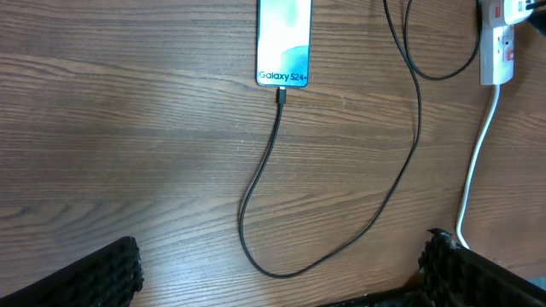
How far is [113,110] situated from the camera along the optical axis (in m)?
0.318

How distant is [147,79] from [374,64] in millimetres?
332

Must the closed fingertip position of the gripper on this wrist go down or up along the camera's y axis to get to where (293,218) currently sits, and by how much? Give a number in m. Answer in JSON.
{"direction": "down", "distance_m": 0.067}

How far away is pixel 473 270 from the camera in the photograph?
7.3 centimetres

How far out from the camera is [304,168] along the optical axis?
0.423m

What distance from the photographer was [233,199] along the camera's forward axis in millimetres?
391

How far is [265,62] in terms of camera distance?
0.365 m

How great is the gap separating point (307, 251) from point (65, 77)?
0.402 meters

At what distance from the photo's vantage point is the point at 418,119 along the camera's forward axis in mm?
481

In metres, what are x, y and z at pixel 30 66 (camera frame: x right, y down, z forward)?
(-0.252, -0.091, 0.284)

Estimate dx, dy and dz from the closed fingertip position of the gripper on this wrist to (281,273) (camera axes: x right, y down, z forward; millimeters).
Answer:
(13, 157, 347)

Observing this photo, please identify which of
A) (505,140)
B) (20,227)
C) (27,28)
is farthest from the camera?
(505,140)

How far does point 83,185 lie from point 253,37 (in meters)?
0.276

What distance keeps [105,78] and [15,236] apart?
0.203m

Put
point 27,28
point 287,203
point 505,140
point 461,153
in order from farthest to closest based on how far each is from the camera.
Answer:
point 505,140
point 461,153
point 287,203
point 27,28

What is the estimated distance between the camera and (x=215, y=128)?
36.4 centimetres

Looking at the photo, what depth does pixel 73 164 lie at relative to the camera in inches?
12.35

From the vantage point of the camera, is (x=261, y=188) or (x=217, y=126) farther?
(x=261, y=188)

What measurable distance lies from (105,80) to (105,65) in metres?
0.017

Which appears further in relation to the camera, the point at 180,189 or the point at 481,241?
the point at 481,241

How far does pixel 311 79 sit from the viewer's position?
402 millimetres

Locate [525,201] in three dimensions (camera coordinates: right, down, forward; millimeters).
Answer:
(609, 115, 662)

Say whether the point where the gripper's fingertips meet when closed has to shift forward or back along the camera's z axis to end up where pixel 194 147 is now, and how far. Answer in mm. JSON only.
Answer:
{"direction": "forward", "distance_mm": 264}

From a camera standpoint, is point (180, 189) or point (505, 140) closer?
point (180, 189)

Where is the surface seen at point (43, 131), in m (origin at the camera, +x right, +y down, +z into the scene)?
(-0.249, -0.024, 0.298)

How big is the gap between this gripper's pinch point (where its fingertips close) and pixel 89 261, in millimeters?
53

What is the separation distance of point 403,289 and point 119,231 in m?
0.522
